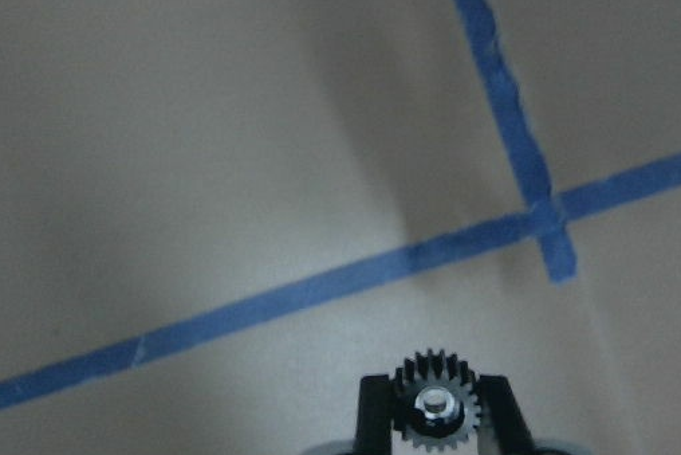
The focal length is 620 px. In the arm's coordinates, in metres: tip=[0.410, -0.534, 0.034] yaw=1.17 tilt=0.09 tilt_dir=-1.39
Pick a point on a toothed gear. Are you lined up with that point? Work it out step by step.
Toothed gear: at (433, 384)
Where the gripper would land: (434, 349)
Offset right in the image: about 0.001 m
Offset up in the image: about 0.017 m (as if seen from straight overhead; perspective puts the point's pixel below the landing spot)
Image right, in the arm's axes = (cos(yaw), sin(yaw)) = (cos(1.17), sin(1.17)) = (0.390, 0.921)
Image up, in the arm's axes = (-sin(yaw), cos(yaw)) = (-0.921, 0.390)
Move = offset right * image right + offset up * image up = 0.001 * (0.390, 0.921) + 0.017 * (-0.921, 0.390) = (-0.015, 0.008) m
Target = tip + move = (0.410, -0.534) + (-0.015, 0.008) = (0.395, -0.526) m
Length of the move = sqrt((-0.015)^2 + 0.008^2) = 0.017 m
Lined up (within 0.02 m)? 0.017 < 0.02, so yes
